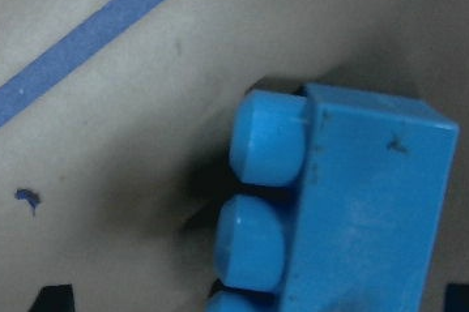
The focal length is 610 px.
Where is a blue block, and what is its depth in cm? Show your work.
Pixel: (322, 266)
Endpoints: (219, 226), (429, 260)
Size in pixels = sqrt((429 - 219)^2 + (260 - 226)^2) = 213 px
Real size ≈ 5.9 cm
Depth = focal length * real size / size in pixels = 610 * 5.9 / 213 = 16.9 cm
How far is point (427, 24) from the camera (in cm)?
18.6
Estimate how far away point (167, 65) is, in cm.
19.0
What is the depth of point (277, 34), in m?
0.187
